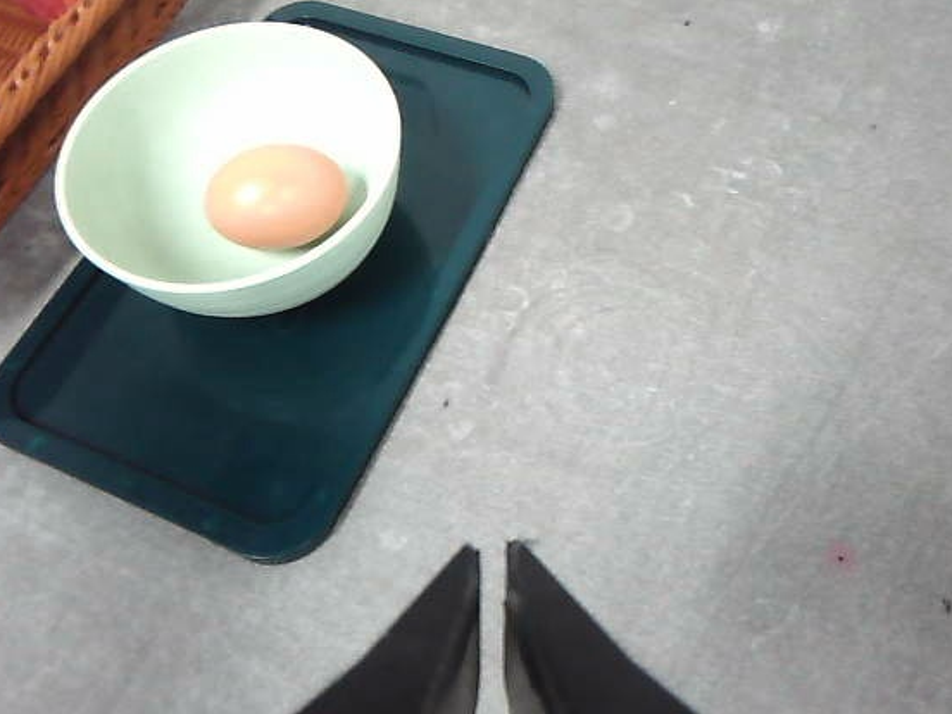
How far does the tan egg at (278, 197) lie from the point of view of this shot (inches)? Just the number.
12.4
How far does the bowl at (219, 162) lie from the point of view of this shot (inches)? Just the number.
13.8
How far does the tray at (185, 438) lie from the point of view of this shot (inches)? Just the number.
12.4
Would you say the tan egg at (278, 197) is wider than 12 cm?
nope
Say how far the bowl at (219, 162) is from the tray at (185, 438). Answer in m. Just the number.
0.126
